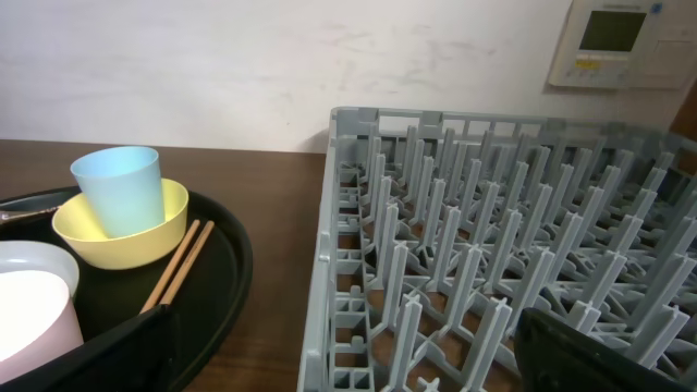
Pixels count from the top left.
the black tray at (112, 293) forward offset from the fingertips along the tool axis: 7.1 inches
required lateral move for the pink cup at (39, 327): left
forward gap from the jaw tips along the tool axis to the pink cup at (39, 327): 2.9 inches
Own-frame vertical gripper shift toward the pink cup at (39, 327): down
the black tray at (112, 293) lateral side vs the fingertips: left
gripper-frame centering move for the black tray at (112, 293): 8.4 inches left, then 5.7 inches down
